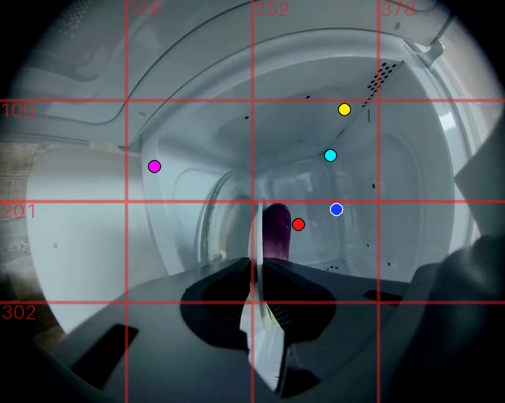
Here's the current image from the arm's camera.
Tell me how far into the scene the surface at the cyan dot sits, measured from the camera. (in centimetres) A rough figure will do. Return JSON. {"result_cm": 22}
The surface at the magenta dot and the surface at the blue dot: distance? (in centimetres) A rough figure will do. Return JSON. {"result_cm": 33}
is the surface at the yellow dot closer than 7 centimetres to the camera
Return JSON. {"result": false}
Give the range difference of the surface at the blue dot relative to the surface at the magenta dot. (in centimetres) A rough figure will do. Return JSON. {"result_cm": 18}
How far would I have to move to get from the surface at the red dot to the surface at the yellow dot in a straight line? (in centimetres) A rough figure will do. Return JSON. {"result_cm": 26}
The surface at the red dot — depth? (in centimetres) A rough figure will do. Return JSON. {"result_cm": 29}
